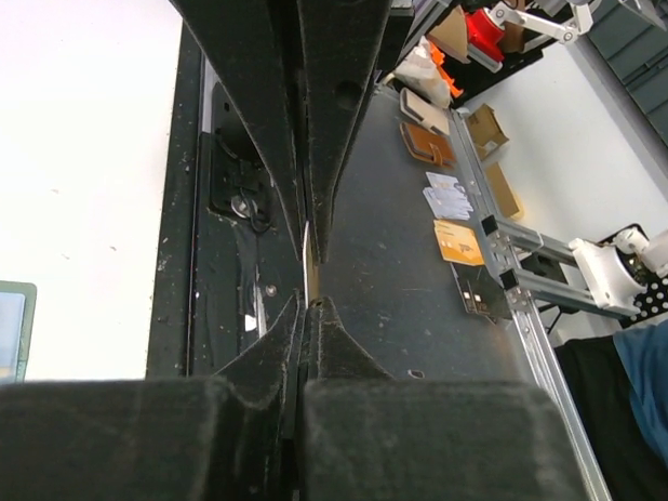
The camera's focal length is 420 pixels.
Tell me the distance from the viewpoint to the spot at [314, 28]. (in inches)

3.8 in

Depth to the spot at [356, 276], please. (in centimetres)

51.0 cm

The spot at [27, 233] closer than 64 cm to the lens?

yes

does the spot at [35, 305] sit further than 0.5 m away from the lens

no

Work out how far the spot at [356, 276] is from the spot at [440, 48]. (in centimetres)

64.6 cm

